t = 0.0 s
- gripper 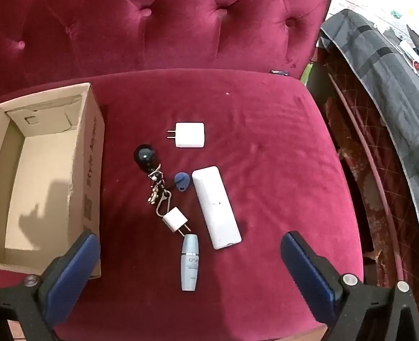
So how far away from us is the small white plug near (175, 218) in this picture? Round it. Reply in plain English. Maybe 0.33 meters.
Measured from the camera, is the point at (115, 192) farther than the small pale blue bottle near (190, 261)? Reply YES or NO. YES.
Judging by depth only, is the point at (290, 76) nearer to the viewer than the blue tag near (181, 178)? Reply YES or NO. NO.
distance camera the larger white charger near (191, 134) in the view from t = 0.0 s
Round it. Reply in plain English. It's roughly 0.38 meters from the lens.
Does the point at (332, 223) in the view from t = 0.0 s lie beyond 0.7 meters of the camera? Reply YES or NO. NO.
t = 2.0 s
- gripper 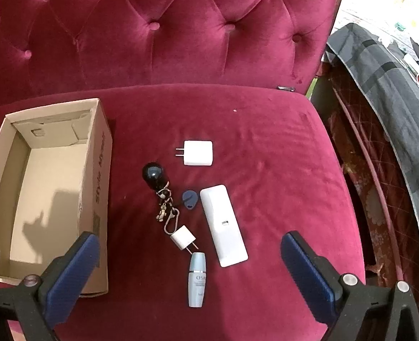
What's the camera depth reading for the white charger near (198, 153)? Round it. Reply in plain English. 0.39 meters from the camera.
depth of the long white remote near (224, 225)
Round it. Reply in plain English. It's about 0.35 meters away.
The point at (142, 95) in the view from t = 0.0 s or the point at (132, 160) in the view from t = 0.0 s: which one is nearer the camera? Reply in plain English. The point at (132, 160) in the view from t = 0.0 s is closer.
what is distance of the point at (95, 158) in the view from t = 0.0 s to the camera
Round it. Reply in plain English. I'd say 0.33 meters.
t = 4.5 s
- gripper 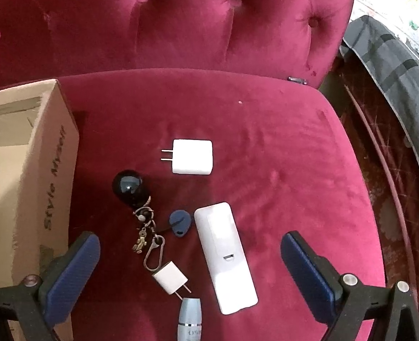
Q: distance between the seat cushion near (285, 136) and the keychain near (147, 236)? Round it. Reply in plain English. Approximately 0.26 meters.
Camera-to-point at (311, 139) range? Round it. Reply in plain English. 0.36 meters.
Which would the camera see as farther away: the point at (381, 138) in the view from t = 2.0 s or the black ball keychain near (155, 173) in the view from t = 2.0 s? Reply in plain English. The point at (381, 138) in the view from t = 2.0 s, by depth.
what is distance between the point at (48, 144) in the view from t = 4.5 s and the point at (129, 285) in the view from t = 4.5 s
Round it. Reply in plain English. Around 0.18 meters, point to point.
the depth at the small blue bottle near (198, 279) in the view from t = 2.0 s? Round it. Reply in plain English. Somewhere near 0.30 meters.
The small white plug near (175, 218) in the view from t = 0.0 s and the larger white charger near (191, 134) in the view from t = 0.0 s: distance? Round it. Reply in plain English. I get 0.15 meters.
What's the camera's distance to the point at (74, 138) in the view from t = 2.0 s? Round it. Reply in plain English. It's about 0.38 meters away.
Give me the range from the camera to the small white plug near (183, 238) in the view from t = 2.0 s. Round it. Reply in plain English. 0.32 meters from the camera.
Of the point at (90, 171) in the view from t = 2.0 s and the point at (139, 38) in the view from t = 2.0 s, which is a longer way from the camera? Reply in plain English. The point at (139, 38) in the view from t = 2.0 s, it's more distant.
